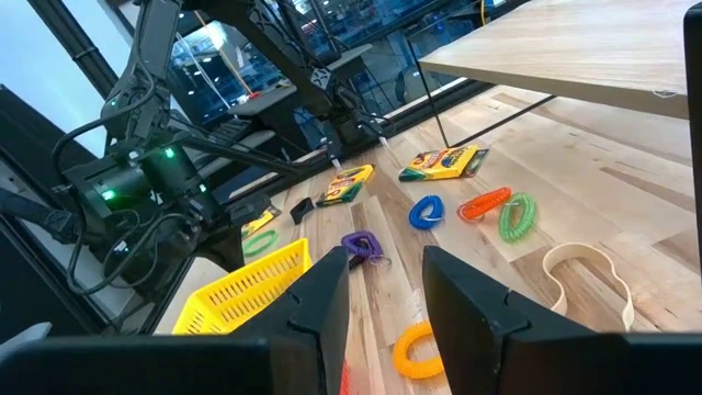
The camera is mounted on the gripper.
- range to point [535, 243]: 12.3 in
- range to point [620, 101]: 7.1 in
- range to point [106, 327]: 95.6 in
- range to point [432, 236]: 15.3 in
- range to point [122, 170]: 15.4 in
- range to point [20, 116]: 81.8 in
